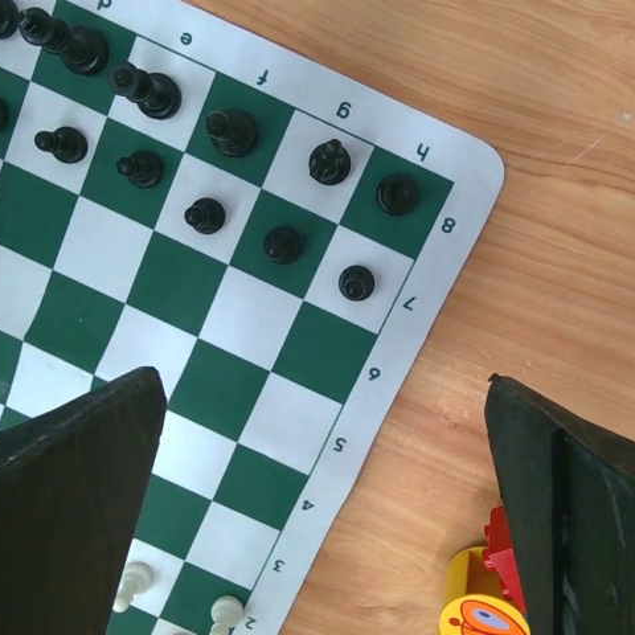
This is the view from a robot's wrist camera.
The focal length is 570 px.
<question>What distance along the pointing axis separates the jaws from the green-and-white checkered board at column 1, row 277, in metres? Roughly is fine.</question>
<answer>Approximately 0.10 m.</answer>
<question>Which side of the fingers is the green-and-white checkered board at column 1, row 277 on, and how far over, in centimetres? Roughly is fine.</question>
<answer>Left: 15 cm.</answer>
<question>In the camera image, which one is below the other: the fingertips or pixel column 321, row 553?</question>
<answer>Pixel column 321, row 553.</answer>
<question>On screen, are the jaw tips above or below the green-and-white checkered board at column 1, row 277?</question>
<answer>Below.</answer>
